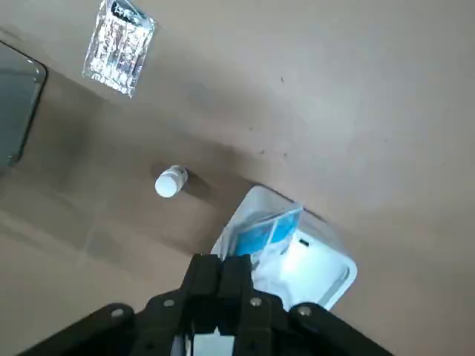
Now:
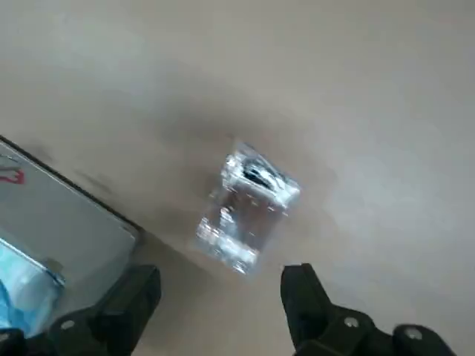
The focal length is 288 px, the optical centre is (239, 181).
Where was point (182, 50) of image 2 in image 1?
out of view
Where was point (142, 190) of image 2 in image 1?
[39, 32]
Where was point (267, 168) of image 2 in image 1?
[129, 7]
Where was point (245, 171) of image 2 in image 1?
[112, 10]
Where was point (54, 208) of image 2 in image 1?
out of view
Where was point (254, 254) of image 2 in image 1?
[130, 77]
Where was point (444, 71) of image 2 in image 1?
out of view
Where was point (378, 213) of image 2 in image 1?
[211, 37]
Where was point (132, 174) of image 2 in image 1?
[28, 19]
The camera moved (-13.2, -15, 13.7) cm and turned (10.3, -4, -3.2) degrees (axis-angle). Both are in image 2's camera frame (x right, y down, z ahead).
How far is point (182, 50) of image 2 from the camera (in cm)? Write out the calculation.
Same point in image 1: out of view, so can't triangulate
Estimated depth: about 27.3 cm
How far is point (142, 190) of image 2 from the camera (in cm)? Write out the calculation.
Same point in image 1: (39, 32)
Lens distortion: small
Corrected for the turn = (39, 32) rotated by (-10.3, 4, 3.2) degrees = (87, 88)
Parallax in y = 88 - 190 = -102 px
Pixels from centre = 88 - 181 = -93 px
Depth = (focal length * move down - pixels from centre * move ahead) / parallax = (288 * (-15) - (-93) * 13.7) / (-102) = (-4320 - (-1274.1)) / (-102) = -3045.9 / (-102) = 29.9 cm
